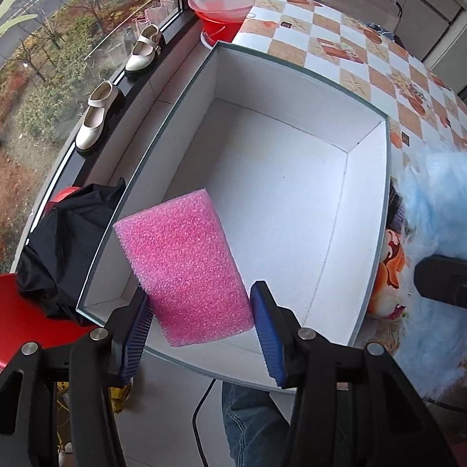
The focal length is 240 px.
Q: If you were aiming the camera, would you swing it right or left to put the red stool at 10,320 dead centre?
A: left
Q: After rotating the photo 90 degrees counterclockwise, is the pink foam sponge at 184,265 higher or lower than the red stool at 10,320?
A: higher
